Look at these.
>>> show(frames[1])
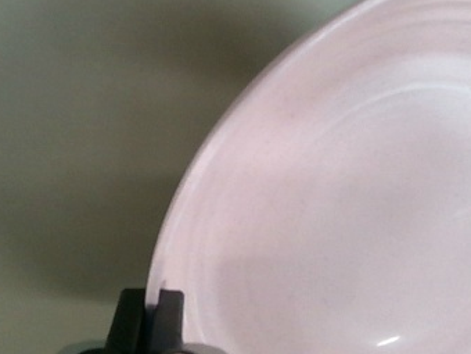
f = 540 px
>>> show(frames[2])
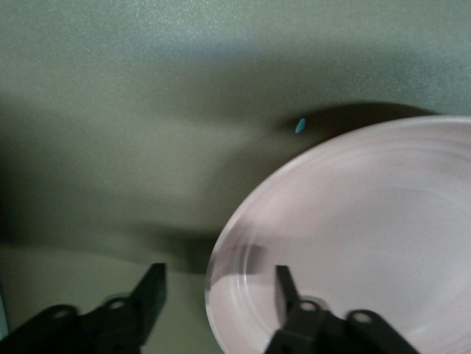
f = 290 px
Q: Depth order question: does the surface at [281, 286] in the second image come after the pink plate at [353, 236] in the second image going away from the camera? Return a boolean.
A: false
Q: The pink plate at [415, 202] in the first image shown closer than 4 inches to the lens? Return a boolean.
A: false
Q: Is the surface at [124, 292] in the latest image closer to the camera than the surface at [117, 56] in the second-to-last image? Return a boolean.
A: true
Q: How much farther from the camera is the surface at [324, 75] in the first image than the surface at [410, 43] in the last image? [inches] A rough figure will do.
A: 2
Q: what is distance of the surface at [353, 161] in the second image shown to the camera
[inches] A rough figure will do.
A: 6
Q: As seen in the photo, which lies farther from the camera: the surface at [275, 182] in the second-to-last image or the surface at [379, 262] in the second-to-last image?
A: surface at [379, 262] in the second-to-last image
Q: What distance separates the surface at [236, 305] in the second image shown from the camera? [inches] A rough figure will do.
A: 7
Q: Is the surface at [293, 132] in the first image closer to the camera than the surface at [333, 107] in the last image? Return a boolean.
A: false
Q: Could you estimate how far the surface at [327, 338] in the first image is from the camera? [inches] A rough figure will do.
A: 8
